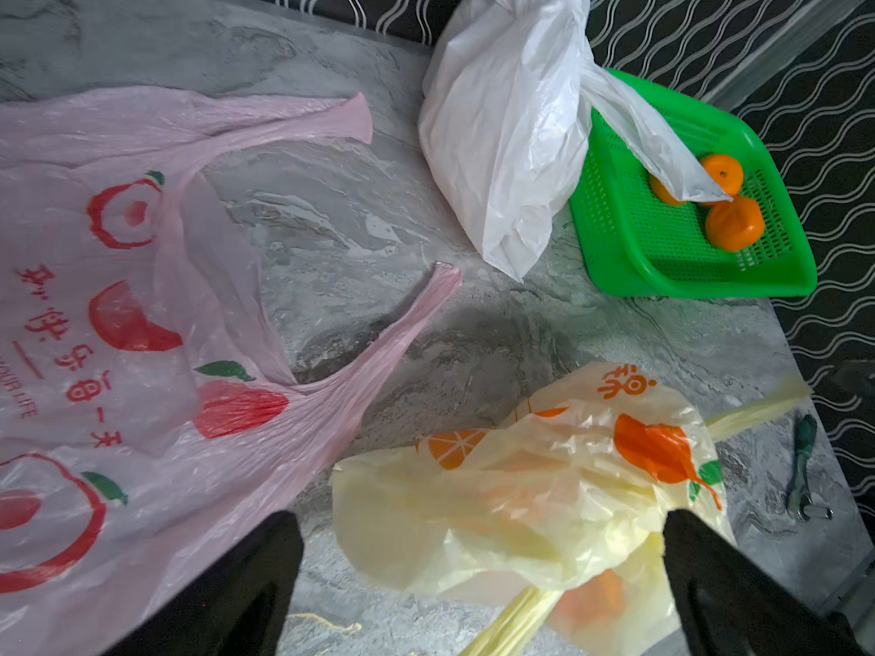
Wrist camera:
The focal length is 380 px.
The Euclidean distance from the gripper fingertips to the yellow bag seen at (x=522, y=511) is 10 centimeters.
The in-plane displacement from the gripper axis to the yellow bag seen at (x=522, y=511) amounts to 2 centimeters right and 7 centimeters down.
